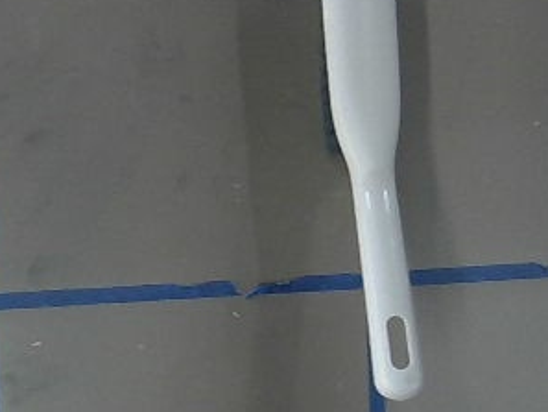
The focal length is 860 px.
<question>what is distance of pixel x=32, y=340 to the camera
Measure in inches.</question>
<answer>19.5</answer>
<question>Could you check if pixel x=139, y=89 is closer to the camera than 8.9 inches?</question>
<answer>no</answer>
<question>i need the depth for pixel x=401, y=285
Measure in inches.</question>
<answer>17.9</answer>
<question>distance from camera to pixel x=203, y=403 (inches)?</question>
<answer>20.1</answer>
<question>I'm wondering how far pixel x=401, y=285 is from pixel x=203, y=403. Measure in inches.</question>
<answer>5.7</answer>
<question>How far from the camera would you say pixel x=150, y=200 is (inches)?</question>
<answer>20.0</answer>
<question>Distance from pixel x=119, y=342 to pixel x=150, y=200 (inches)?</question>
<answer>3.4</answer>
